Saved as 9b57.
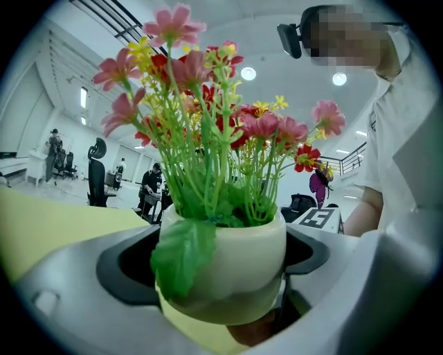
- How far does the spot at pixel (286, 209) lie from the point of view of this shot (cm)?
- I'd say 105.1cm.
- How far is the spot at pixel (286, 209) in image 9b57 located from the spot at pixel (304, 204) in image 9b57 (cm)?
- Roughly 23.2cm.
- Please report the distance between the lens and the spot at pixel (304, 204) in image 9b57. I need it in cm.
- The spot at pixel (304, 204) in image 9b57 sits about 86.3cm away.
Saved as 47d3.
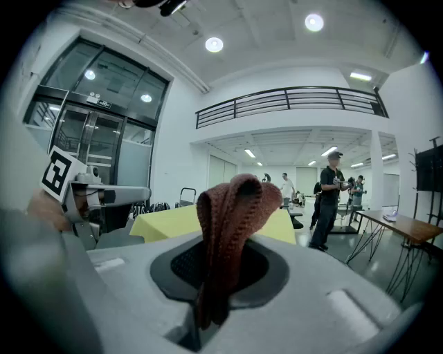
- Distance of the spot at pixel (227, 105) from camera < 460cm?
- yes
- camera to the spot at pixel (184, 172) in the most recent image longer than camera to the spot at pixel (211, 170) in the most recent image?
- no
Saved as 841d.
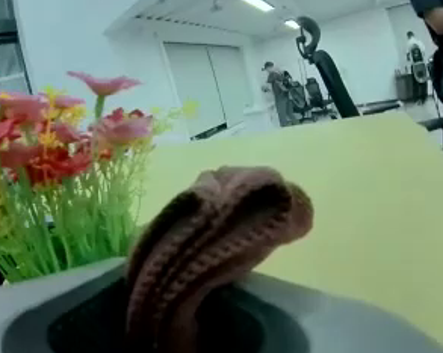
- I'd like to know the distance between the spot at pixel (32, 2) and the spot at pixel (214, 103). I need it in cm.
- Around 415.8cm.
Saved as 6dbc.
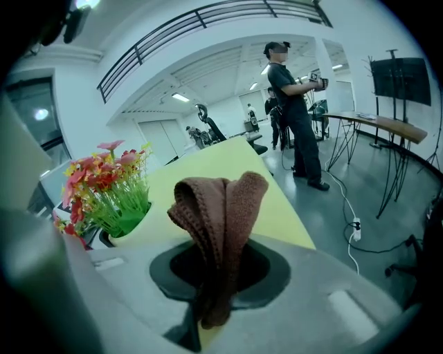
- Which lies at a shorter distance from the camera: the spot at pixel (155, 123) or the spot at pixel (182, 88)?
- That's the spot at pixel (182, 88).
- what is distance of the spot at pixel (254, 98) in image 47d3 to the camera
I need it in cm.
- Maybe 260.5cm.
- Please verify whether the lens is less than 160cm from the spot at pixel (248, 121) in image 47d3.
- no
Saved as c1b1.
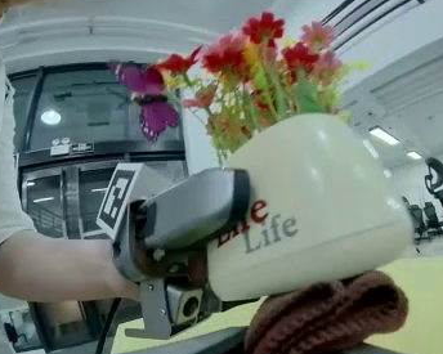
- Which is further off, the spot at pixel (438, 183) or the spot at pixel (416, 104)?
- My answer is the spot at pixel (416, 104).
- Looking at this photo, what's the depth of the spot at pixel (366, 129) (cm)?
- The depth is 323.8cm.
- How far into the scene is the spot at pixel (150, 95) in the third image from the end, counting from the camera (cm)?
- It's roughly 348.6cm from the lens.
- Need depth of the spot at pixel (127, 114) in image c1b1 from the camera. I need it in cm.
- 357.6cm or so.
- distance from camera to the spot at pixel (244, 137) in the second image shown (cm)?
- About 347.6cm.
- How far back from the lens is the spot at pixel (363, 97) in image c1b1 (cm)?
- Somewhere near 221.1cm.
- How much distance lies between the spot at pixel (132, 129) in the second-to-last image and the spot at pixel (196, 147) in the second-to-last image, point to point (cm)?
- My estimate is 299.8cm.
